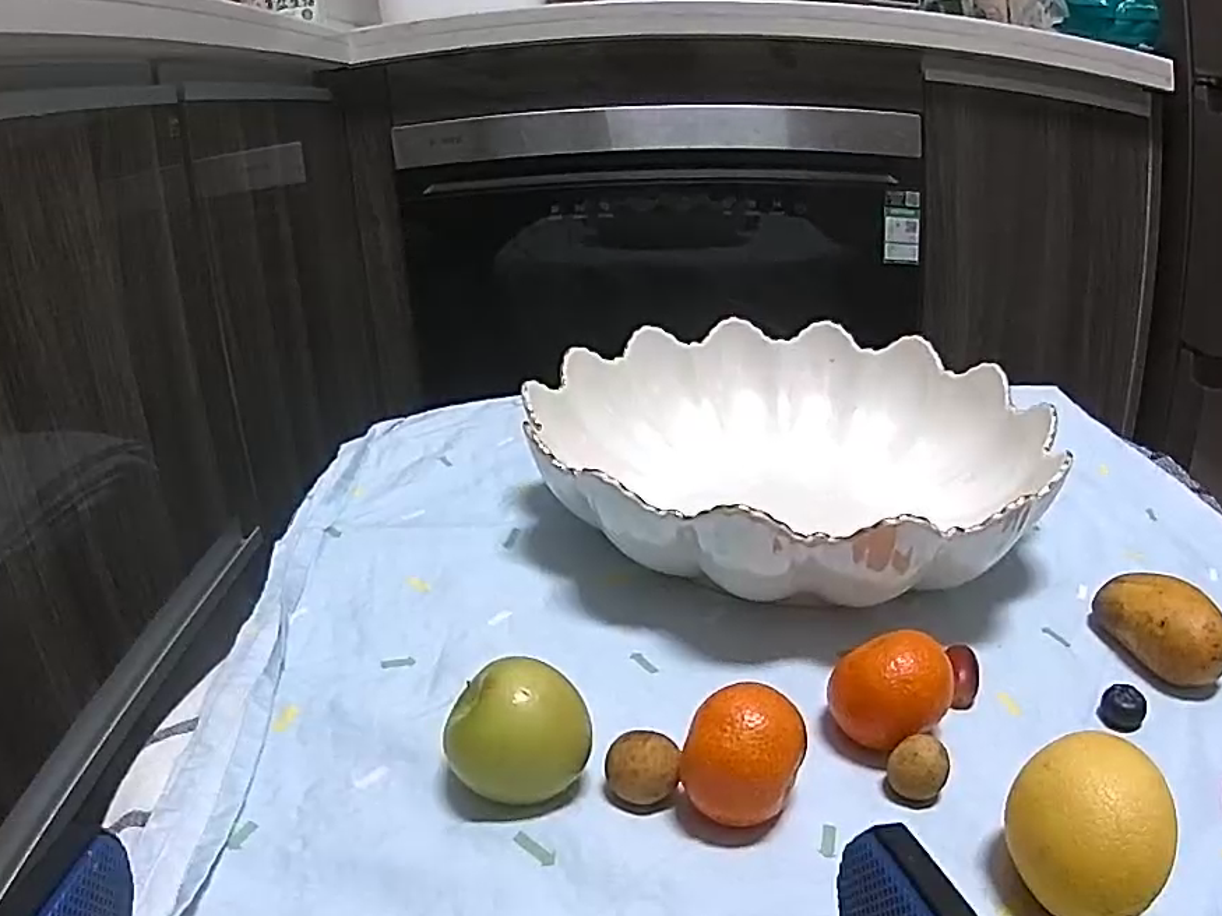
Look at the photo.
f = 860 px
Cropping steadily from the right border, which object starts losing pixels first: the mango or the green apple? the mango
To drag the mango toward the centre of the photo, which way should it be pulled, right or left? left
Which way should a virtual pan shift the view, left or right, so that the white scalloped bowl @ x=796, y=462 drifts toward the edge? left
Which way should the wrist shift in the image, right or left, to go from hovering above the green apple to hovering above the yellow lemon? right
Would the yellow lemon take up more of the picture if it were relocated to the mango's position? no
